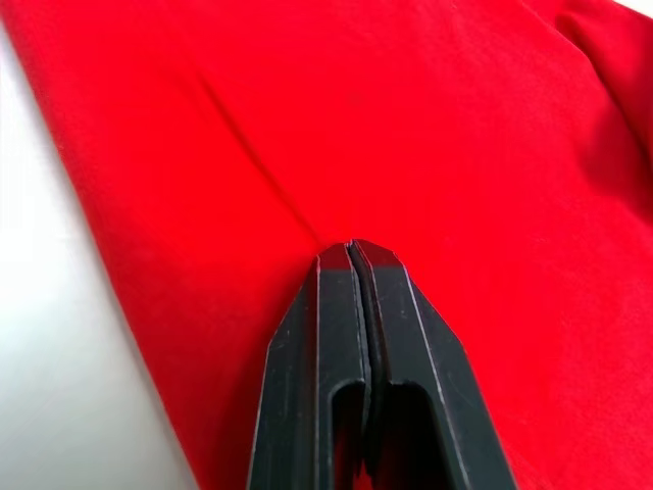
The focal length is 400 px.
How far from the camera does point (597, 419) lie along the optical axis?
92mm

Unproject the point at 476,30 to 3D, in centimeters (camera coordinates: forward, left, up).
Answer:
(16.6, -6.3, 8.9)

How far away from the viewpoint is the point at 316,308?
2.58 inches

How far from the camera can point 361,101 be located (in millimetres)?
127

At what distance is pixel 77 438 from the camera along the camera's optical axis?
74 millimetres

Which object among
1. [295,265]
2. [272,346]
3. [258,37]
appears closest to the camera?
[272,346]

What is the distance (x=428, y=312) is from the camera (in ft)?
0.218

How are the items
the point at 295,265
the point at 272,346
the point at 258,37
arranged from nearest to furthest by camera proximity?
the point at 272,346, the point at 295,265, the point at 258,37

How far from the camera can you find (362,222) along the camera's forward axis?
0.103 meters

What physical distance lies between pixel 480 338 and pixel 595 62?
15.9cm

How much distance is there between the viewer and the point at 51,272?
0.086 meters

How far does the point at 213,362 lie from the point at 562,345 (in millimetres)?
84

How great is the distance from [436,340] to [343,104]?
0.085m

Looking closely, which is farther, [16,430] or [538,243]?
[538,243]

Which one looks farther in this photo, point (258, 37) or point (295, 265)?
point (258, 37)

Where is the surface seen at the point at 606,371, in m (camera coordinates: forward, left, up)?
(0.099, -0.070, -0.032)

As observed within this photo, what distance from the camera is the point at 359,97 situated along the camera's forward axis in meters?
0.127

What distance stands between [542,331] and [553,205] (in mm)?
46

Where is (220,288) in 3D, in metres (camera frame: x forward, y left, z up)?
(0.086, 0.023, -0.010)

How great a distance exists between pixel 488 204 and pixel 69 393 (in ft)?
0.373

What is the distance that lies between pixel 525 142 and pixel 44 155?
145 millimetres

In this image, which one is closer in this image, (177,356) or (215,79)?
(177,356)

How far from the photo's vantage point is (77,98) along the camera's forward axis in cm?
10.0
